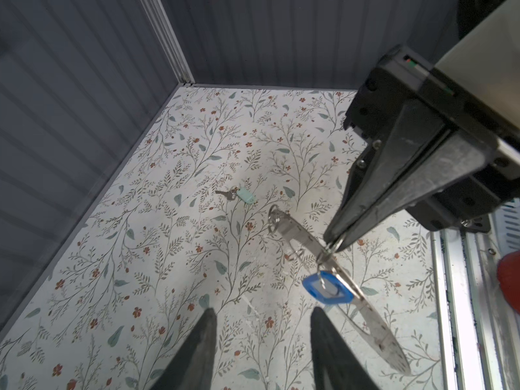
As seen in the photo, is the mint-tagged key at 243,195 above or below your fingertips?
above
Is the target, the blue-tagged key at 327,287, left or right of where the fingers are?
right
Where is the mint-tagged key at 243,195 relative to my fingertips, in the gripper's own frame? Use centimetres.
4 to the left / 13 down / 36 forward
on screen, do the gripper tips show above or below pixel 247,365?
above
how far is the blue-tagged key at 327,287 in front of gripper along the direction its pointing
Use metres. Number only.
0.03
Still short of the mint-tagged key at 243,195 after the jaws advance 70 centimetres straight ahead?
no
